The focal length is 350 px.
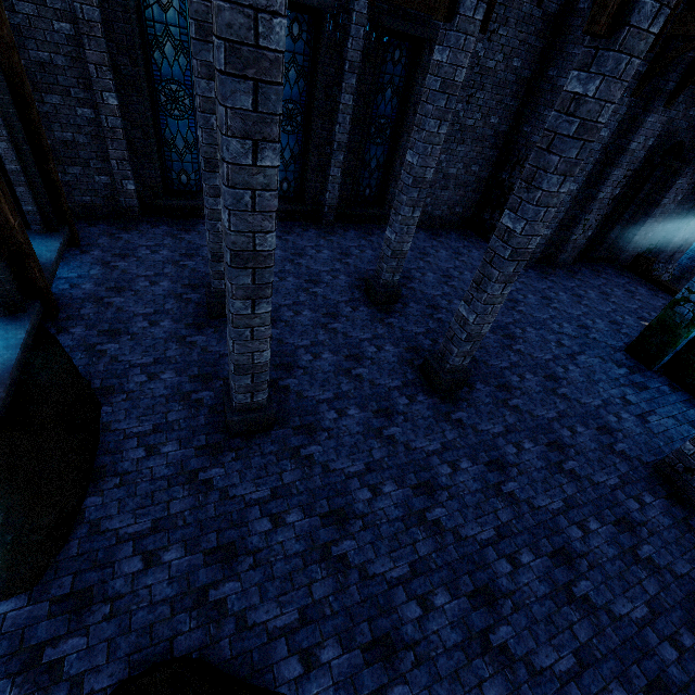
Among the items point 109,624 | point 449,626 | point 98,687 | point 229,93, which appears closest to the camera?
point 229,93

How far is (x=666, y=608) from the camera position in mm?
4789

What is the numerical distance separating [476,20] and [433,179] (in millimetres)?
7188

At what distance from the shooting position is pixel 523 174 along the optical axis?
15.8ft

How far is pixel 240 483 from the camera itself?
196 inches

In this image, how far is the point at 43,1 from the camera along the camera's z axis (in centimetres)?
692

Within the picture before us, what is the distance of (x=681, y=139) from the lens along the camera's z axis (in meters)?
11.3

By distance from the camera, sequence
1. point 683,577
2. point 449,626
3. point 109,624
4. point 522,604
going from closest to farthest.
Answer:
point 109,624
point 449,626
point 522,604
point 683,577

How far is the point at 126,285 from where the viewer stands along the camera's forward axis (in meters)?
7.80

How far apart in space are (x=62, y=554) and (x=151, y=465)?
1273 millimetres

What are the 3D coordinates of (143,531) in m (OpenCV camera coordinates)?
(-2.52, 2.28, 4.30)

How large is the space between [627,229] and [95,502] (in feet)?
59.2

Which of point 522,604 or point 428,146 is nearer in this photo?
point 522,604

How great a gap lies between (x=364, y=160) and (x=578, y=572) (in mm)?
12051

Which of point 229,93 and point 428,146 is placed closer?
point 229,93

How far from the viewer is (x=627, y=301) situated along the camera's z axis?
12359 mm

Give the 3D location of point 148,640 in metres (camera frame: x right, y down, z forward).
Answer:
(-2.06, 3.02, 3.59)

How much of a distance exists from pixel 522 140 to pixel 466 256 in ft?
14.4

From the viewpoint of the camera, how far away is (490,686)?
3.83m

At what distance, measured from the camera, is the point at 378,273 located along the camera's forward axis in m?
8.80

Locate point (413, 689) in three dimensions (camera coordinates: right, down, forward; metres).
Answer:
(0.70, 3.63, 3.70)

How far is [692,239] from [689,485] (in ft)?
50.8
